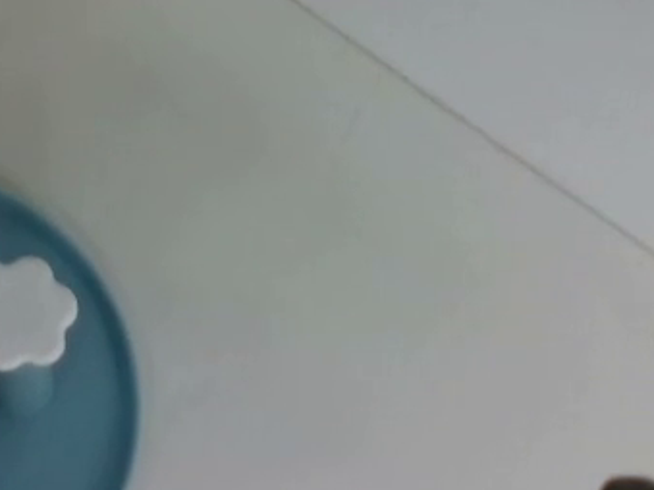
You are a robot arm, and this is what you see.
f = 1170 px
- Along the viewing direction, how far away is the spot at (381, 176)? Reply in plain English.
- The range from the camera to the spot at (381, 176) is 20.3 in.
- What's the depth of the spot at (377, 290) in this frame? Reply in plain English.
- The distance from the camera to the spot at (377, 290) is 19.7 in.
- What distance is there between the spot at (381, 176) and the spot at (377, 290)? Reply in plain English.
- A straight line from the spot at (381, 176) to the spot at (377, 290) would be 2.0 in long.
